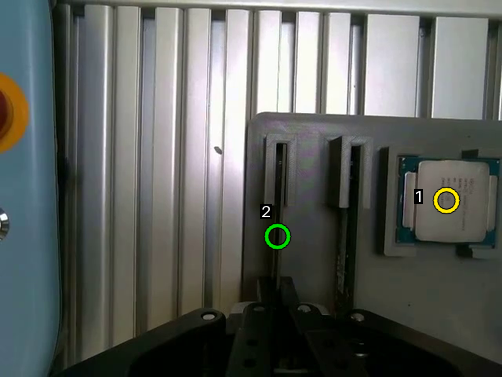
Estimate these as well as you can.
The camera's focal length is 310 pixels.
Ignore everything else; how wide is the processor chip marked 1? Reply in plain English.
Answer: roughly 5.1 cm
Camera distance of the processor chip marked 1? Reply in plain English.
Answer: Estimated at 15.8 cm.
